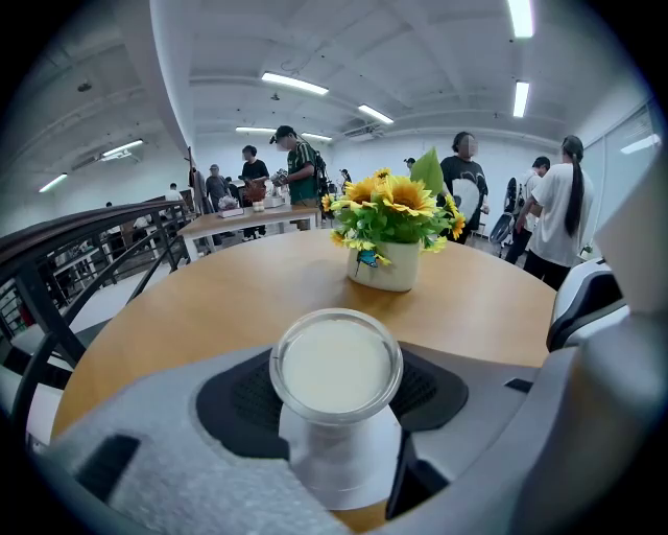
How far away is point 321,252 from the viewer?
1.281 ft

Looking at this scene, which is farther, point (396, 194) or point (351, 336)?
point (396, 194)

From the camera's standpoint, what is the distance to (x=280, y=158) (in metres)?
5.10

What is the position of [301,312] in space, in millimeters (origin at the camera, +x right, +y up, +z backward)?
(-44, -63, -200)

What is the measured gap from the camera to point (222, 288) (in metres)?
0.24

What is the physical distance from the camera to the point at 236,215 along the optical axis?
1.06 m

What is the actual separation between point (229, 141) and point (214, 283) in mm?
6519

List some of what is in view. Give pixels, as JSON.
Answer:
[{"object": "white dish", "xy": [344, 483]}, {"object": "small clear cup", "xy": [338, 366]}]

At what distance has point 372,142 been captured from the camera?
482.0cm

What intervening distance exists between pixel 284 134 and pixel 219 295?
1.77m

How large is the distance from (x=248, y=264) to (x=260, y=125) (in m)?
6.28

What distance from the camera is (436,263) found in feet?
1.08

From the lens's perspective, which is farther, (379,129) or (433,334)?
(379,129)

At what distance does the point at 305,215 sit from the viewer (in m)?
1.19

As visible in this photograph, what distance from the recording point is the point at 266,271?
0.30 m

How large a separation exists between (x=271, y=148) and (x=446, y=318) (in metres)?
6.80

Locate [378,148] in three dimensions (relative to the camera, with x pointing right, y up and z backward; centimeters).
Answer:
(154.7, 414.7, -476.1)

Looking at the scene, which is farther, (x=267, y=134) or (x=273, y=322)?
(x=267, y=134)
